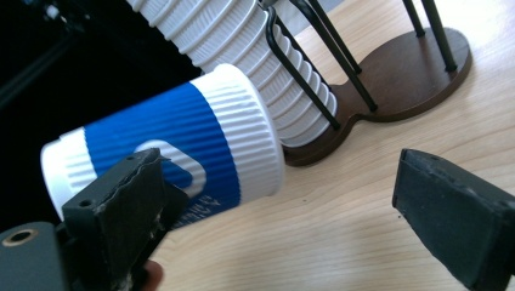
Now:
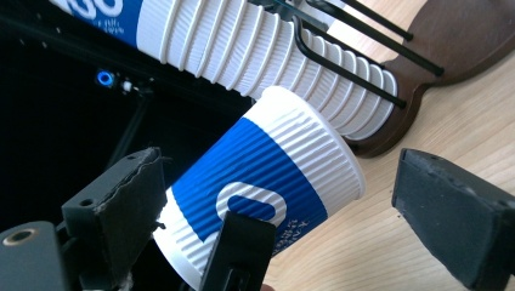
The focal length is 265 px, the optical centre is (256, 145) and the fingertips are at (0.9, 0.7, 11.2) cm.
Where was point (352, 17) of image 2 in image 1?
[324, 30]
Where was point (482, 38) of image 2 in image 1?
[412, 91]
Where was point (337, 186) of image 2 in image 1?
[258, 175]
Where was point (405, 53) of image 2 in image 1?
[354, 81]
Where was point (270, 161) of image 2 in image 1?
[203, 131]
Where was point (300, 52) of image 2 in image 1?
[266, 43]
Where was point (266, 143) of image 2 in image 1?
[205, 113]
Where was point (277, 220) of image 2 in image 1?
[192, 191]
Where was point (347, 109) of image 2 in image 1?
[290, 114]
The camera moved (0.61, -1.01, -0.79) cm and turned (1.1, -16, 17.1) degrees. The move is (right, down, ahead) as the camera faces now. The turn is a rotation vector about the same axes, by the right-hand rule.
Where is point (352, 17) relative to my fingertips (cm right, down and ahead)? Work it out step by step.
Match in image 1: (324, 30)
Lens distortion: small
Without the rotation = (324, 30) rotated by (-1.1, 16, -17.1) degrees = (367, -3)
Parallax in y = -3 − 17 = -20 px
Pixels from centre = -3 − 145 = -148 px
Depth = (focal length × move down − pixels from centre × move ahead) ÷ parallax = (265 × (-1.01) − (-148) × (-0.79)) ÷ (-20) = (-267.65 − 116.92) ÷ (-20) = -384.57 ÷ (-20) = 19.2 cm
Right of the camera = (x − centre x) × depth ÷ focal length = (352 − 256) × 19.2 ÷ 265 = 7.0 cm
Down from the camera = (y − centre y) × depth ÷ focal length = (17 − 145) × 19.2 ÷ 265 = -9.3 cm
From the fingertips = (right, down, depth) − fingertips = (7.0, -9.3, 19.2) − (0.9, 0.7, 11.2) = (6.1, -10.0, 8.0) cm
Between the fingers? no
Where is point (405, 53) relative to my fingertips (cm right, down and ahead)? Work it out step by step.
Match in image 1: (354, 81)
Lens distortion: small
Without the rotation = (354, 81) rotated by (-1.1, 16, -17.1) degrees = (421, 36)
Parallax in y = 36 − 53 = -17 px
Pixels from centre = 36 − 145 = -109 px
Depth = (focal length × move down − pixels from centre × move ahead) ÷ parallax = (265 × (-1.01) − (-109) × (-0.79)) ÷ (-17) = (-267.65 − 86.11) ÷ (-17) = -353.76 ÷ (-17) = 20.8 cm
Right of the camera = (x − centre x) × depth ÷ focal length = (405 − 256) × 20.8 ÷ 265 = 11.7 cm
Down from the camera = (y − centre y) × depth ÷ focal length = (53 − 145) × 20.8 ÷ 265 = -7.2 cm
From the fingertips = (right, down, depth) − fingertips = (11.7, -7.2, 20.8) − (0.9, 0.7, 11.2) = (10.8, -7.9, 9.6) cm
Between the fingers? no
